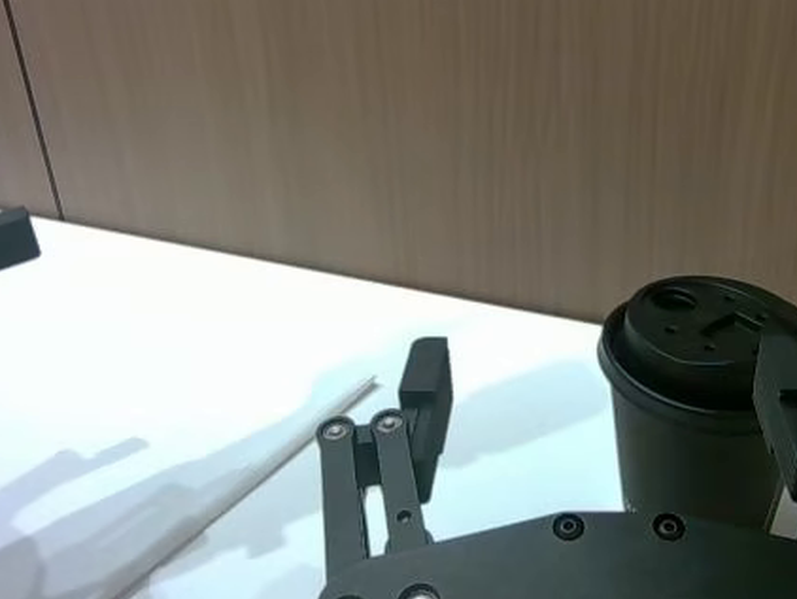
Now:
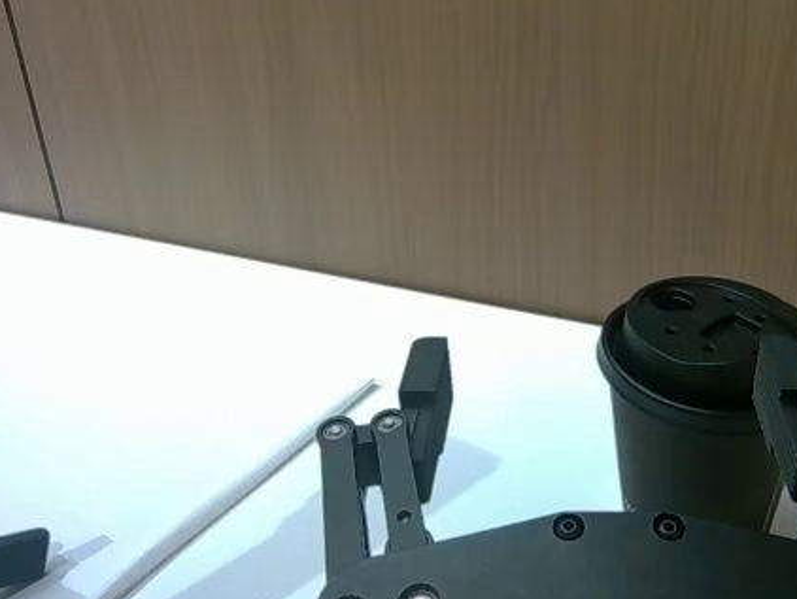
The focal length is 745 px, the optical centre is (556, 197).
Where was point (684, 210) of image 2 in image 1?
[685, 209]
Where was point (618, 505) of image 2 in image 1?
[618, 505]
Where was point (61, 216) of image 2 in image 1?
[60, 214]
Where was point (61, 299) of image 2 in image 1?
[60, 298]
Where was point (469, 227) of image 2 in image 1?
[469, 226]
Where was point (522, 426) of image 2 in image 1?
[522, 425]
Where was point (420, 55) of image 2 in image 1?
[420, 54]
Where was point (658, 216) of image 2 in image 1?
[658, 215]
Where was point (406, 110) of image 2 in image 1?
[407, 109]
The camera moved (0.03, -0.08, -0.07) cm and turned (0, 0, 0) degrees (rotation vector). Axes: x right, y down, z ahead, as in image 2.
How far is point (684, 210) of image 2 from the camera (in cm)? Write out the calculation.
Same point in image 1: (685, 209)
Lens distortion: small
Without the rotation = (685, 209) rotated by (0, 0, 0) degrees = (685, 209)
Disparity in x = 685 - 684 = 1 px, too small to triangulate
Depth ≈ 44.9 cm
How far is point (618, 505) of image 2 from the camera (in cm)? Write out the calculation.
Same point in image 1: (618, 505)
Lens distortion: small
Without the rotation = (618, 505) rotated by (0, 0, 0) degrees = (618, 505)
Disparity in x = 618 - 618 = 0 px, too small to triangulate
Depth ≈ 34.5 cm
